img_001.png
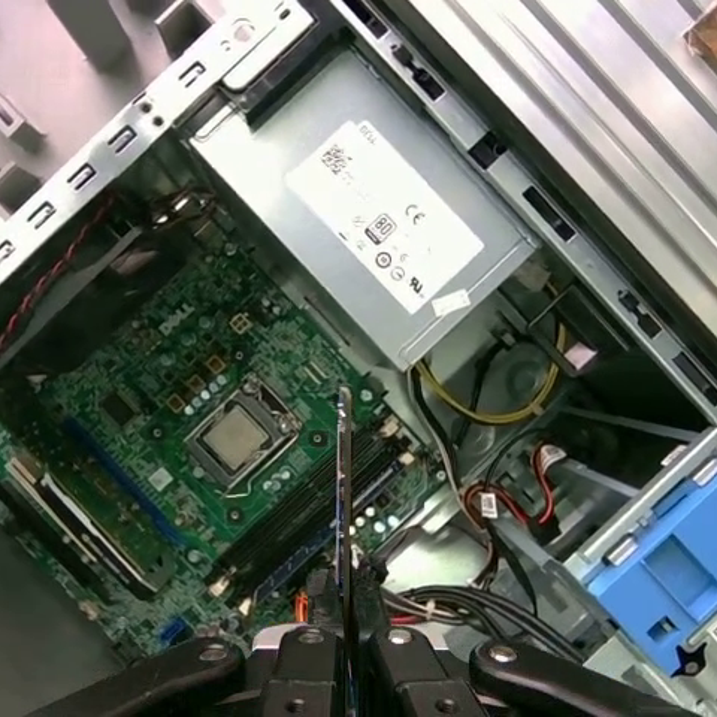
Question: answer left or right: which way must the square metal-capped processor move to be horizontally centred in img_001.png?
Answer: right

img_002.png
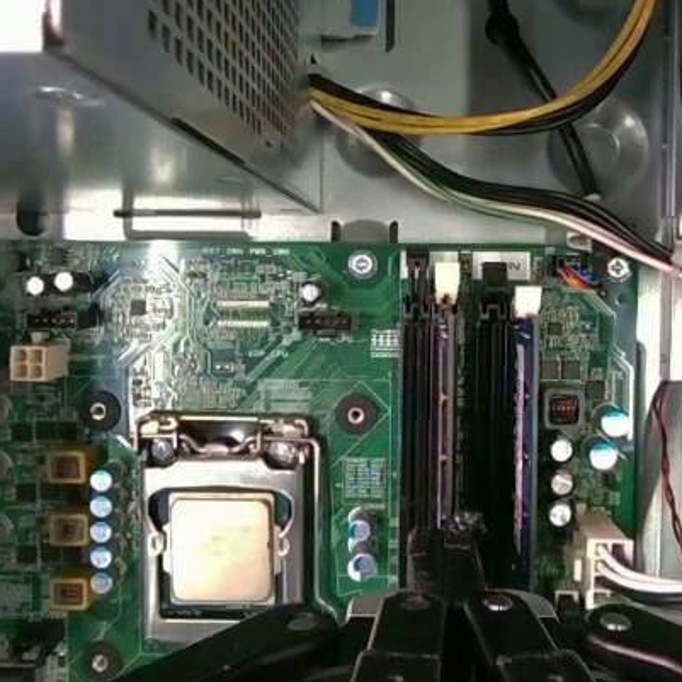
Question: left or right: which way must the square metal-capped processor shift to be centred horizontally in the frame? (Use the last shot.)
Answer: right

